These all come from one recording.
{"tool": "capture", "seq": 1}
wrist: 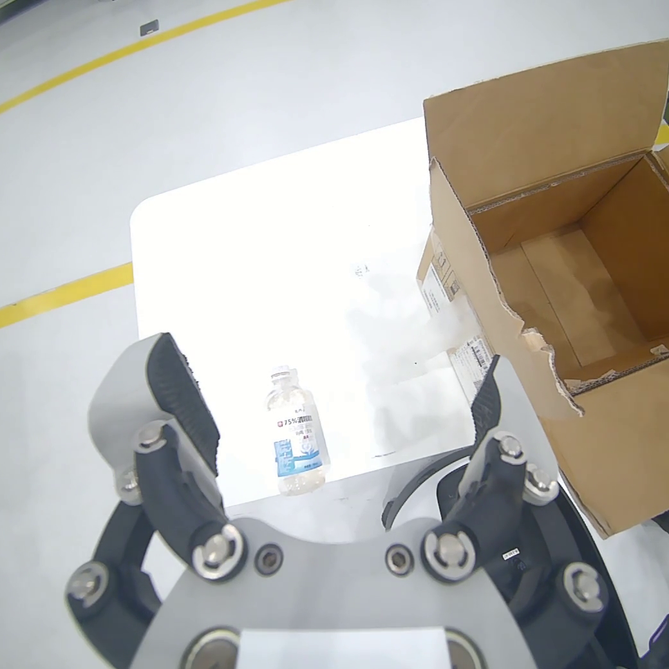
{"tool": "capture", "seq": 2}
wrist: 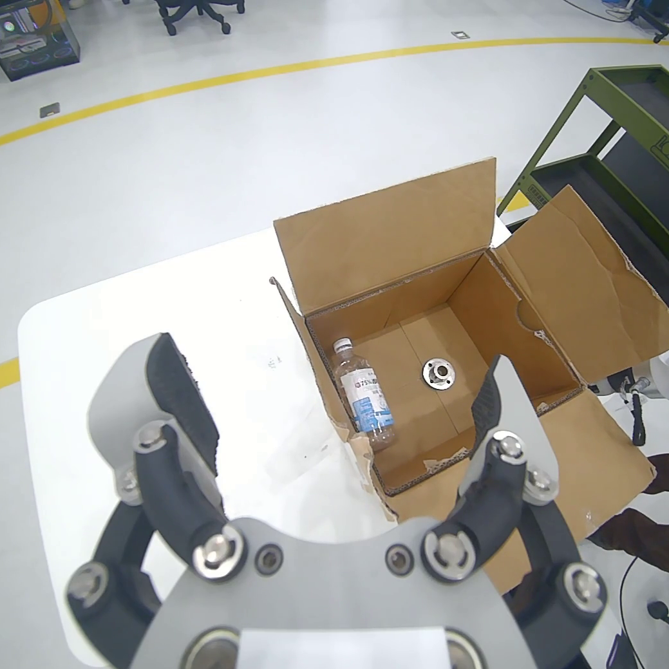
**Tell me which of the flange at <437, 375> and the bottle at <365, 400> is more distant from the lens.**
flange

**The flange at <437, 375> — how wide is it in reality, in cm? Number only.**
6

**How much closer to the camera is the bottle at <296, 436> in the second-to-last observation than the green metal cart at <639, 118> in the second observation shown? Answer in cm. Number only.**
23

